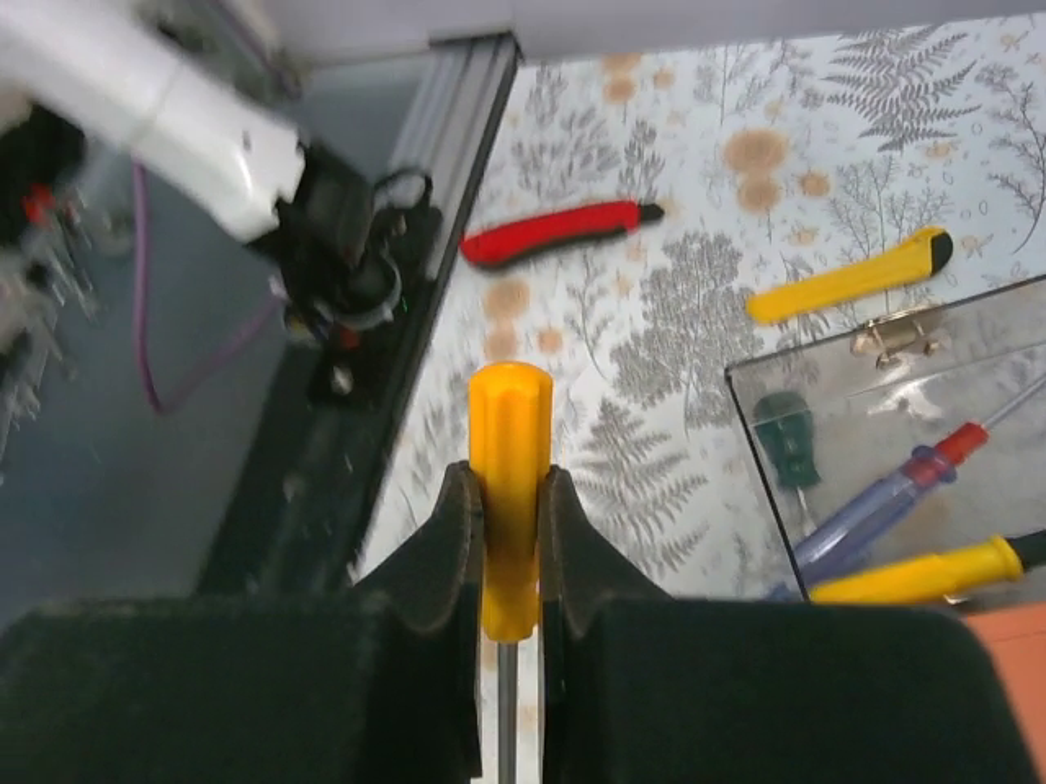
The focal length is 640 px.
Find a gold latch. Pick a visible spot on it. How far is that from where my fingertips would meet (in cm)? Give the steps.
Where the fingertips would meet: pixel (517, 482), depth ≈ 14.9 cm
Gold latch: pixel (899, 334), depth ≈ 27.8 cm
Forward = object depth − fingertip depth = 27.8 − 14.9 = 12.9 cm
Right of the fingertips ≈ 16.6 cm
Down from the fingertips ≈ -4.8 cm
Straight-line distance = √(forward² + right² + down²) = √(12.9² + 16.6² + (-4.8)²) = 21.6 cm
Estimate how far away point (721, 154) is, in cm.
49.4
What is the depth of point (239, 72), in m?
0.71
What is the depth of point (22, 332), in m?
0.69
